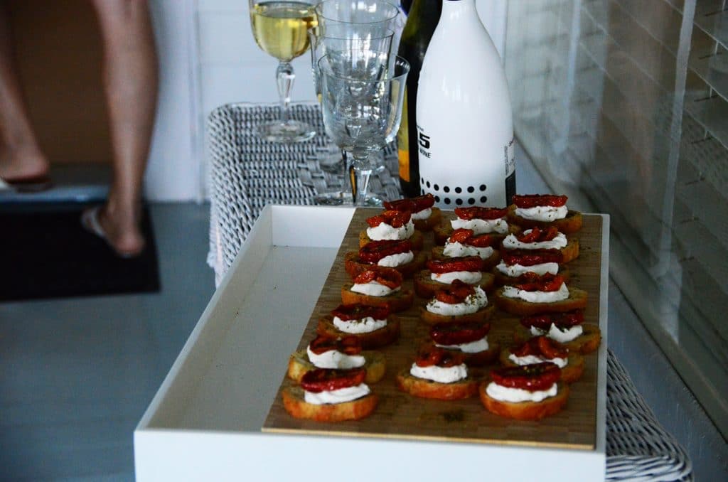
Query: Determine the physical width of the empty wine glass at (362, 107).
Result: 0.08 m
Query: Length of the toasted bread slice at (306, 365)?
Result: 0.07 m
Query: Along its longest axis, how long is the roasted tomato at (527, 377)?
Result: 0.05 m
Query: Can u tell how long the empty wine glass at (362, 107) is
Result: 0.15 m
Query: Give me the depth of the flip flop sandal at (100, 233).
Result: 2.97 m
